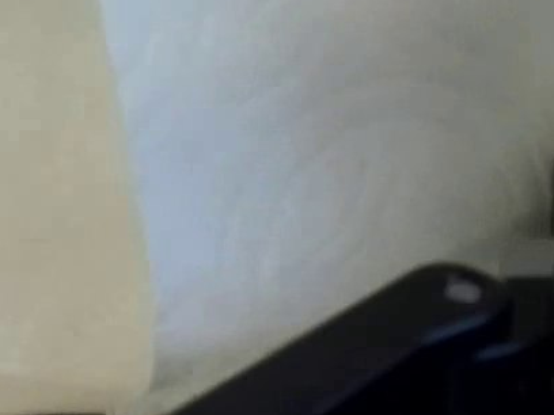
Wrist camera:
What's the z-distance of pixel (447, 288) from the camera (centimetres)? 11.8 cm
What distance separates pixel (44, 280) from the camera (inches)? 7.6 in
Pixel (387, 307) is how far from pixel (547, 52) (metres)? 0.060 m
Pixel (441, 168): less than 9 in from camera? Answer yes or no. Yes
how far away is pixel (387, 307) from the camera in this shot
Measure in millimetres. 117 mm
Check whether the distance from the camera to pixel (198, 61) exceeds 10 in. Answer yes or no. No
